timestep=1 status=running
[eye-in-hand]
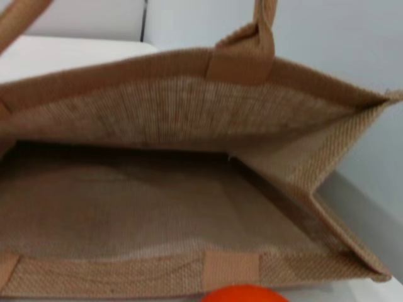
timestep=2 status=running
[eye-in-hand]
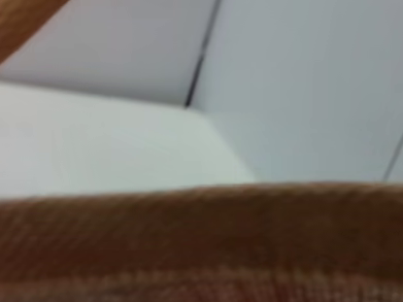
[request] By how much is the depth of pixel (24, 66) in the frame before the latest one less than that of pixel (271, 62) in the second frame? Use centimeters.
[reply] 11.3 cm.
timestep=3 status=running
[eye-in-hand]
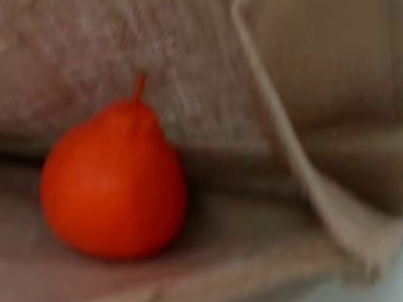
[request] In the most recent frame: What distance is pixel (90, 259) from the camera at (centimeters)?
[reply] 31.6 cm.
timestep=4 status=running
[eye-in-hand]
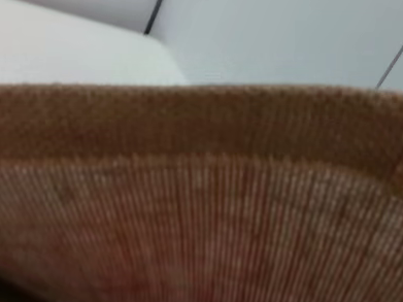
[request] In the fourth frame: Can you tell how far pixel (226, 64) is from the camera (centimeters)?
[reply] 66.4 cm.
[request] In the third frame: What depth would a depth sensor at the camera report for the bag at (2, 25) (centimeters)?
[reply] 29.3 cm.
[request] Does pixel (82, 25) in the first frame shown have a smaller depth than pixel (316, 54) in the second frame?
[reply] No.
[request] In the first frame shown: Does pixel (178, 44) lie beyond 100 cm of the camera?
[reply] No.
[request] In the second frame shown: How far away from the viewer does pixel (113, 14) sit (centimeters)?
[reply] 78.2 cm.
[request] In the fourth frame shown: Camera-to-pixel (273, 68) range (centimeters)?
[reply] 58.8 cm.
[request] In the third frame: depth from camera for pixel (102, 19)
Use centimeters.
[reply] 29.5 cm.
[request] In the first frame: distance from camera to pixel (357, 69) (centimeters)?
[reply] 38.3 cm.
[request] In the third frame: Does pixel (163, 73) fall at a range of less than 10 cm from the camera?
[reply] No.
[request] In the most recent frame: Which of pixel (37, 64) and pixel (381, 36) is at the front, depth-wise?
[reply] Pixel (381, 36).
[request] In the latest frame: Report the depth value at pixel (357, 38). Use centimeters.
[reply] 50.0 cm.
